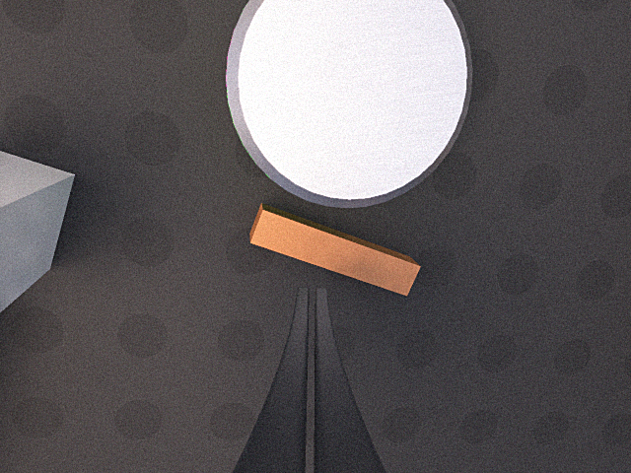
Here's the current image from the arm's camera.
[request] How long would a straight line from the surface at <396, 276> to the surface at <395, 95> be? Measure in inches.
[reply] 3.0 in
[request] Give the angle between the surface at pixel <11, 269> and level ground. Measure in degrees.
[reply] 90°
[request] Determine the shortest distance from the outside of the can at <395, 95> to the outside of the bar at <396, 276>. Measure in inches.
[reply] 0.5 in
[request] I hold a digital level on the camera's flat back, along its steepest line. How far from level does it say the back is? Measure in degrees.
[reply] 18°
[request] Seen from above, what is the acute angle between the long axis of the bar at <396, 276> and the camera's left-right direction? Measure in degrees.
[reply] 22°
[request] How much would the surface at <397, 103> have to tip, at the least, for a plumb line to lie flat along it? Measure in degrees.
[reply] 90°
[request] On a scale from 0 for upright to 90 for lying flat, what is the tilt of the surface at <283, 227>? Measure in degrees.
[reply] 90°
